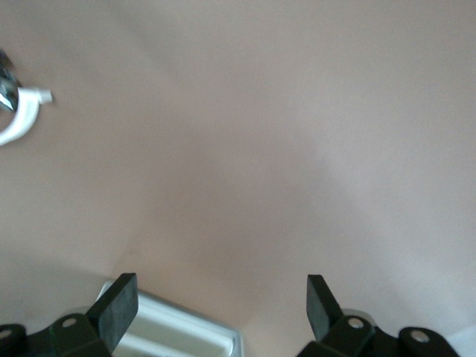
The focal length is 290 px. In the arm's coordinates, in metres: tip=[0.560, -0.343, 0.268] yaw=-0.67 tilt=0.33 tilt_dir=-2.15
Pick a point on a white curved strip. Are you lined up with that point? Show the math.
White curved strip: at (19, 119)
Where the gripper would land: (226, 147)
Offset right in the image ≈ -0.263 m
Offset up in the image ≈ 0.052 m
Image right, in the arm's axes = (cos(yaw), sin(yaw)) = (cos(-0.67), sin(-0.67)) = (0.784, -0.621)
Image up, in the arm's axes = (-sin(yaw), cos(yaw)) = (0.621, 0.784)
Move = offset right × image right + offset up × image up = -0.263 × (0.784, -0.621) + 0.052 × (0.621, 0.784) = (-0.174, 0.204) m
Goal = tip + move = (0.560, -0.343) + (-0.174, 0.204) = (0.386, -0.139) m
Distance to move = √((-0.174)² + 0.204²) = 0.268 m
Lined up (within 0.02 m)? 0.268 ≥ 0.02, so no
